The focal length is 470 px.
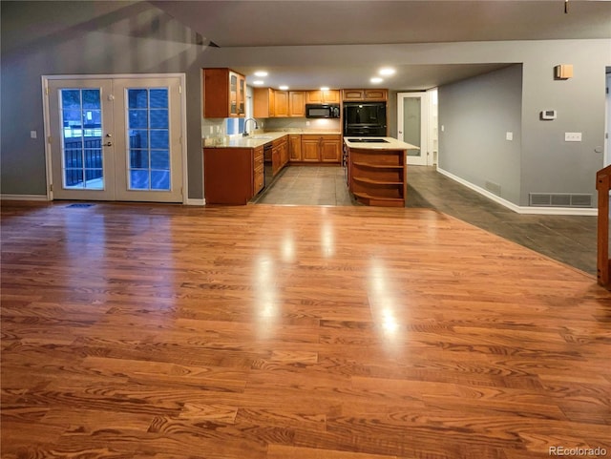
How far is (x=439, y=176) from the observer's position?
10.5 meters

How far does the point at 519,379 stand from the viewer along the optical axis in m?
2.18

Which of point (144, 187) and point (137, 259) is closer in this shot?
point (137, 259)

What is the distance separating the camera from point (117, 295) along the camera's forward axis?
3.28m

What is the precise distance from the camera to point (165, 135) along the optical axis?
7.14 metres

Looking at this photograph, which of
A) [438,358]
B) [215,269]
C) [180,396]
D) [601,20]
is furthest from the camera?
[601,20]

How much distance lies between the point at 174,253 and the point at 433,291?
239 centimetres

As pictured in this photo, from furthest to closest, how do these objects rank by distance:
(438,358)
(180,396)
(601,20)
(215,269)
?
(601,20) → (215,269) → (438,358) → (180,396)

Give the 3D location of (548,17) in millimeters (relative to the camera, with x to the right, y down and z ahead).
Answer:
(2579, -2250, 5035)

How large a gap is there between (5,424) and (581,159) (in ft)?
22.5

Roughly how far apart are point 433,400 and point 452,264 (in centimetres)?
220

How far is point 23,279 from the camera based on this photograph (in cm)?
362

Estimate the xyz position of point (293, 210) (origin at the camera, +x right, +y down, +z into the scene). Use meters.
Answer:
(-0.17, -0.27, 6.63)

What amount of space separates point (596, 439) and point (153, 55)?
22.9 feet

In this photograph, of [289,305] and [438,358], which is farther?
[289,305]

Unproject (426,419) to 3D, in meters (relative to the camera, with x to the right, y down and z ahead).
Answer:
(0.48, 0.75, 1.88)

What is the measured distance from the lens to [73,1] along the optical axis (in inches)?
277

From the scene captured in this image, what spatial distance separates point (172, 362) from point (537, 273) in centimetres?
293

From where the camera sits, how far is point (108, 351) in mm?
2447

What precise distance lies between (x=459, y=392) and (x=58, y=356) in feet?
6.38

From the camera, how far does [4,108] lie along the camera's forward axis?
7395 millimetres

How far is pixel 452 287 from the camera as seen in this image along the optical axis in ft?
11.4

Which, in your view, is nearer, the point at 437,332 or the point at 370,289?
the point at 437,332
